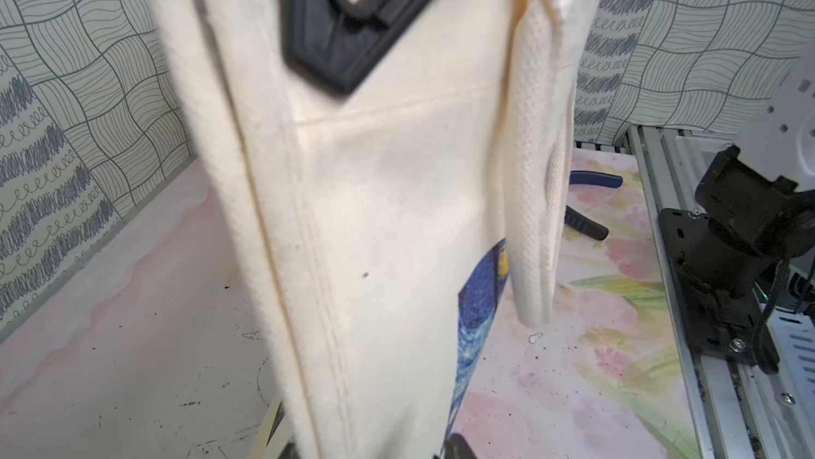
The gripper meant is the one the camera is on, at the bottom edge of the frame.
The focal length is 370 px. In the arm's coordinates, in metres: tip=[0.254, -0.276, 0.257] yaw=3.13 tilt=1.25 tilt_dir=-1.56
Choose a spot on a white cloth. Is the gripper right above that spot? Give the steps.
White cloth: at (371, 190)
Going straight down, the gripper lands at: (377, 456)
Gap right in the picture ≈ 0.004 m
Gap up in the picture ≈ 0.036 m
Picture right, in the arm's axes = (cos(yaw), sin(yaw)) = (cos(3.13), sin(3.13)) = (-1.000, 0.012)
Picture up, in the arm's axes = (-sin(yaw), cos(yaw)) = (-0.012, -1.000)
Move = gap right · picture right + gap up · picture up = 0.004 · (-1.000, 0.012) + 0.036 · (-0.012, -1.000) = (-0.004, -0.036) m
Target = tip + move = (0.254, -0.276) + (-0.004, -0.036) = (0.250, -0.312) m
Distance to move = √((-0.004)² + (-0.036)²) = 0.036 m
Lined up (within 0.02 m)? 0.036 ≥ 0.02, so no
